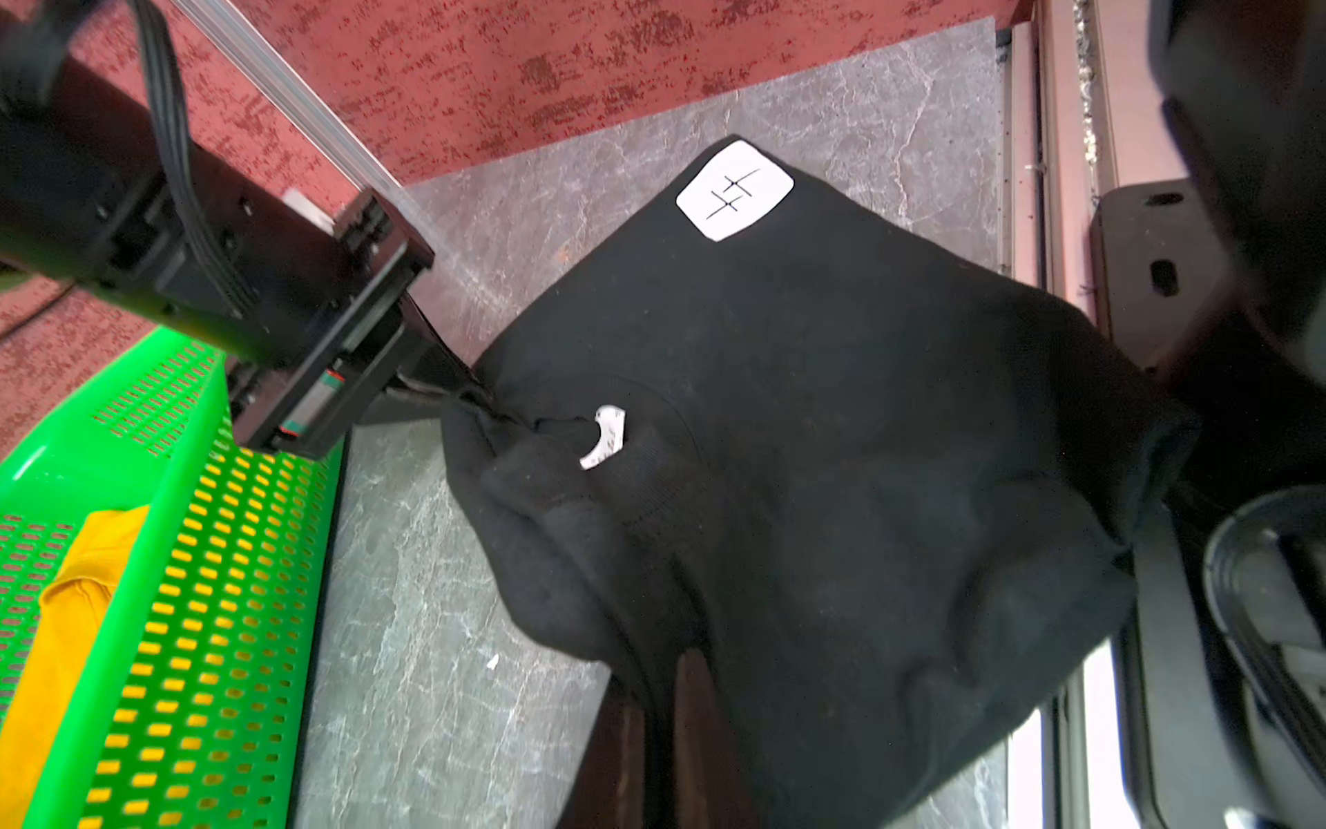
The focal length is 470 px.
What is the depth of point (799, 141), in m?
0.29
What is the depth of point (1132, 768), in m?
0.12
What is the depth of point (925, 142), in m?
0.25
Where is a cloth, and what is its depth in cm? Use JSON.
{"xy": [891, 470], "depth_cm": 16.4}
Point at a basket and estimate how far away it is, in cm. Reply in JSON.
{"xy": [177, 740], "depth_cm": 17.5}
